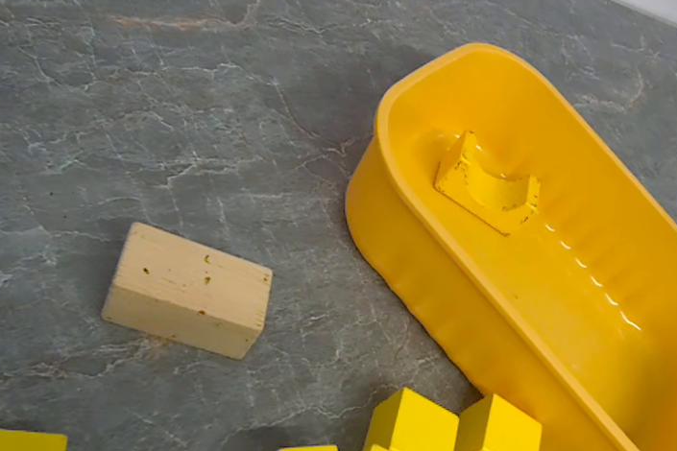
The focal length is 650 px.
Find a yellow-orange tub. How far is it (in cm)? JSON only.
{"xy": [572, 302], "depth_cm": 41.1}
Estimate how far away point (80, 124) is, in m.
0.299
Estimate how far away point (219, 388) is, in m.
0.275
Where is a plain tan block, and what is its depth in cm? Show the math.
Pixel: (188, 294)
Edges: (117, 269), (265, 319)
Size in the image = sqrt((265 - 117)^2 + (319 - 269)^2) = 156 px
True size: about 5.9 cm
Depth = focal length * true size / size in the image = 650 * 5.9 / 156 = 24.6 cm
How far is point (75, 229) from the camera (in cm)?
27.5
